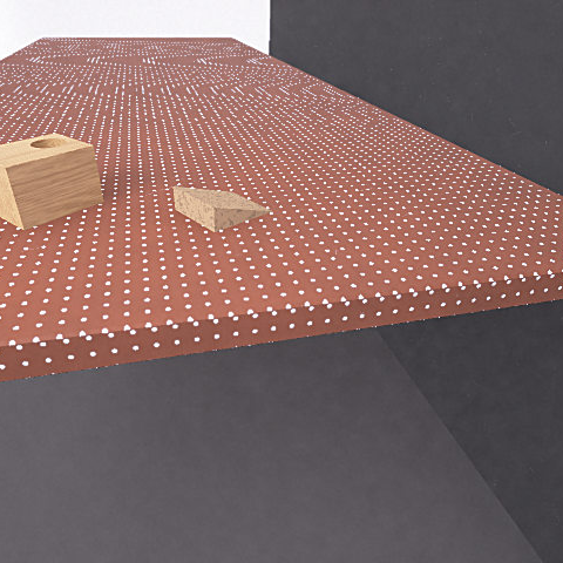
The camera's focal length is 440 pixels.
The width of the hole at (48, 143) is 1.2 in.
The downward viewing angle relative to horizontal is 33°.
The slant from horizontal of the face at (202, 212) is 90°.
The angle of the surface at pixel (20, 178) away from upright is 0°.
